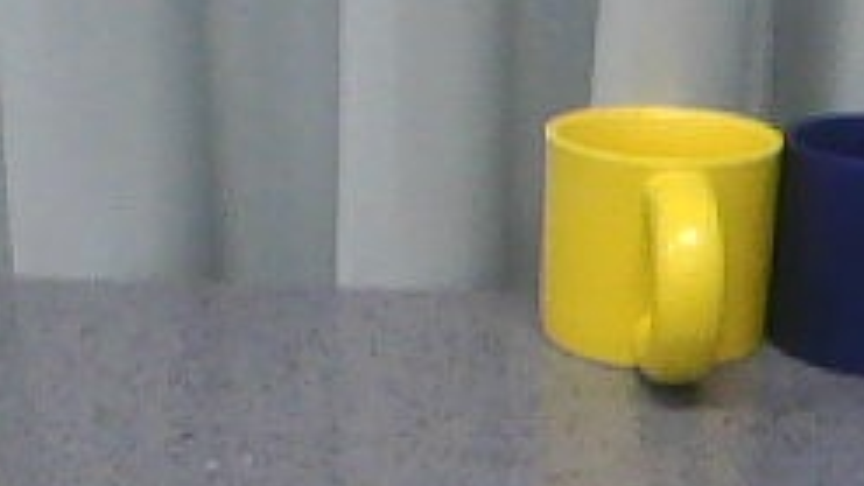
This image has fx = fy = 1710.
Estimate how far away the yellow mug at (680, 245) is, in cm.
63.3
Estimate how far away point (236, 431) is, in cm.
57.3
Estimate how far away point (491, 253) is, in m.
0.720
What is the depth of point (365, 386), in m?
0.615
